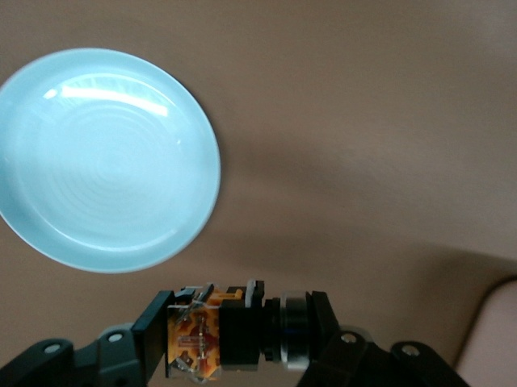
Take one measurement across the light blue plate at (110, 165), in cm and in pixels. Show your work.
Physical size ≈ 18.5 cm
Opposite edges: (110, 50), (110, 272)
Size in pixels = 272 - 50 = 222 px
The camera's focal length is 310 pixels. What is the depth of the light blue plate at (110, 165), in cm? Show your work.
Depth = focal length · physical size / size in pixels = 310 · 18.5 / 222 = 25.8 cm
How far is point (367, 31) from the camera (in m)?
0.283
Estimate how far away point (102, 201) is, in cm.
27.1
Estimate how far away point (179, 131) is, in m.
0.267
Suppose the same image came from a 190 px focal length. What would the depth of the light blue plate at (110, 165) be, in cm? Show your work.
Depth = focal length · physical size / size in pixels = 190 · 18.5 / 222 = 15.8 cm
